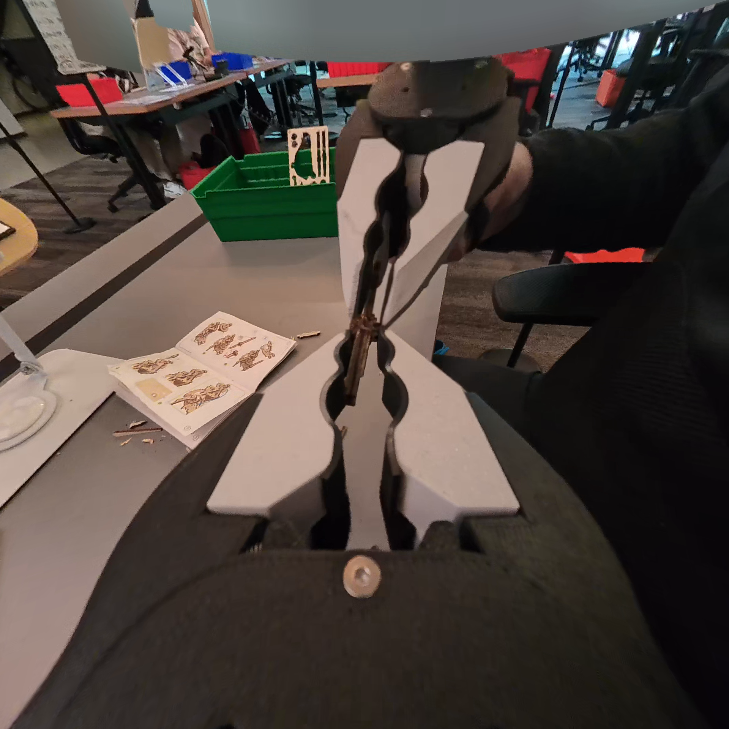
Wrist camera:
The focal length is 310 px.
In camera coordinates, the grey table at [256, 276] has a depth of 54.7 centimetres.
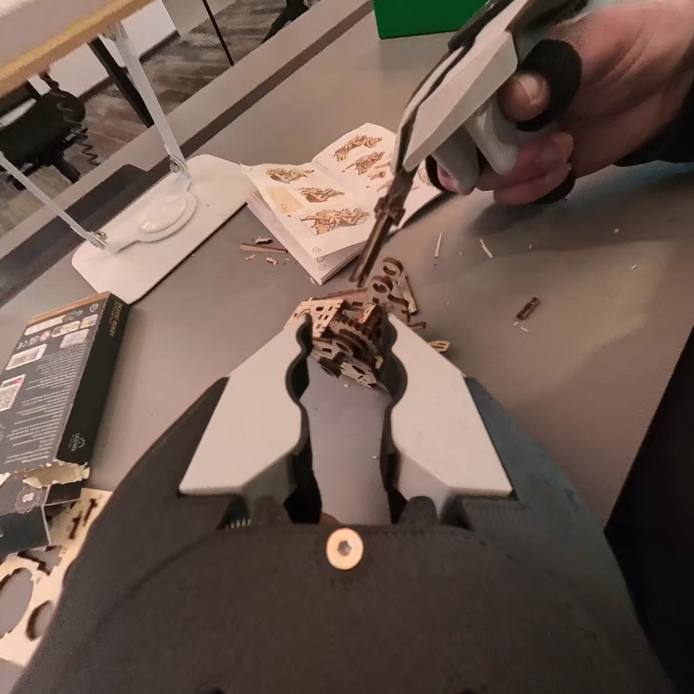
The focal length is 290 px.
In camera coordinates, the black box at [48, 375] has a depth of 23.7 centimetres.
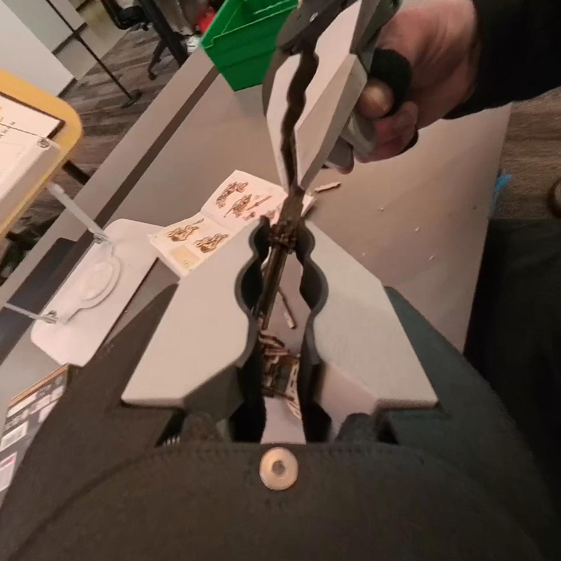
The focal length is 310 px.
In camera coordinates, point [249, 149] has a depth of 47.8 centimetres.
